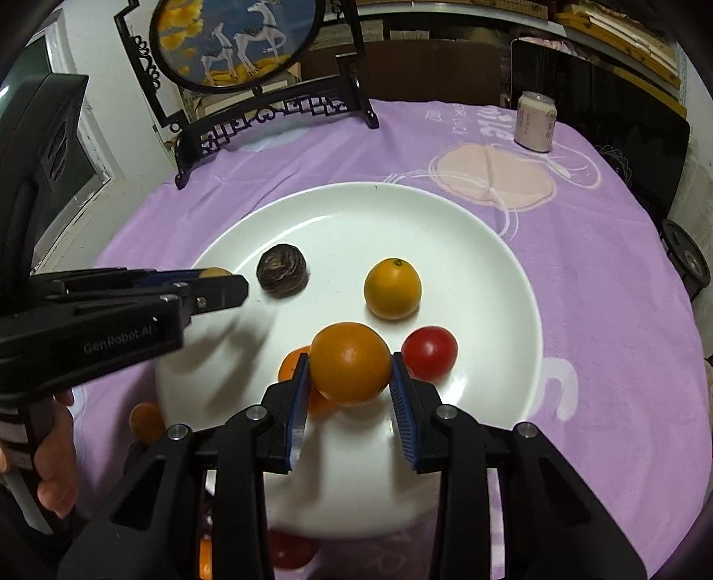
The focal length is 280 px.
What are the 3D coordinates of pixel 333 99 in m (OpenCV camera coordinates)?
(-0.037, -0.361, 0.424)

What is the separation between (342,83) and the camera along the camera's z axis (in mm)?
397

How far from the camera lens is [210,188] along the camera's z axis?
354mm

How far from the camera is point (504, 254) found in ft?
0.540

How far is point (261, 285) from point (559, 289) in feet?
0.768

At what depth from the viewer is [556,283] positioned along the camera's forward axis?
0.175m

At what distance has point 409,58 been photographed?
2.478 feet

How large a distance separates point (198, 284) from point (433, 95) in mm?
1127

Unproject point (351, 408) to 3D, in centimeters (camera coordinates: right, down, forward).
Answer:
(-0.1, 6.8, 14.8)

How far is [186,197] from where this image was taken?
1.243ft

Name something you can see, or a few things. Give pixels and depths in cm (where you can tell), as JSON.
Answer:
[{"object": "white plate", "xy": [446, 214], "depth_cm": 20.0}, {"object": "small tangerine", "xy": [292, 364]}, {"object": "red tomato", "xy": [292, 551]}, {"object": "dark wrinkled fruit", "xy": [282, 268], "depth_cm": 19.3}, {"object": "black carved stand", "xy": [268, 116], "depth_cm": 42.4}, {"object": "large orange", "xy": [351, 362], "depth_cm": 10.1}]

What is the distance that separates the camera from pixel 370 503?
10.7 centimetres

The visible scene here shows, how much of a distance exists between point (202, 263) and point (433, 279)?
0.186m

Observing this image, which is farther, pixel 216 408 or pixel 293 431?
pixel 216 408

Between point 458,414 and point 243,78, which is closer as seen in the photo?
point 458,414

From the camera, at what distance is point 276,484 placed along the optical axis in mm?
121

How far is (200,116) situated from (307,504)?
5.297 ft

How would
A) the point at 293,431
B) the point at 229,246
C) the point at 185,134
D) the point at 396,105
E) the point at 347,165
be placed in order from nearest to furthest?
1. the point at 293,431
2. the point at 229,246
3. the point at 347,165
4. the point at 185,134
5. the point at 396,105
